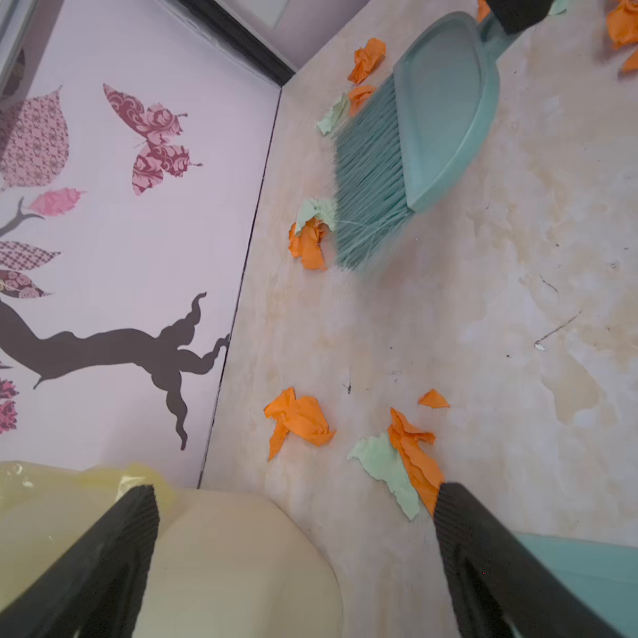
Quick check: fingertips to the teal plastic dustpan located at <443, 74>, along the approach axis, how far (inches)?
That'd be 6.1 inches.
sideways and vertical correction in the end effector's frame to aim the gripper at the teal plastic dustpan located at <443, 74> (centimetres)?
The alignment correction needed for the teal plastic dustpan located at <443, 74> in the end effector's frame is 8.2 centimetres to the right and 10.4 centimetres up.
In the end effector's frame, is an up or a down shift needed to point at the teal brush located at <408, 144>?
In the gripper frame, the vertical direction toward the teal brush located at <408, 144> is up.
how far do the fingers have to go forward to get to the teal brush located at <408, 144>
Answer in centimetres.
Around 14.5 centimetres to go.
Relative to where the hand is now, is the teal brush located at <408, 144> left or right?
Right for the teal brush located at <408, 144>.
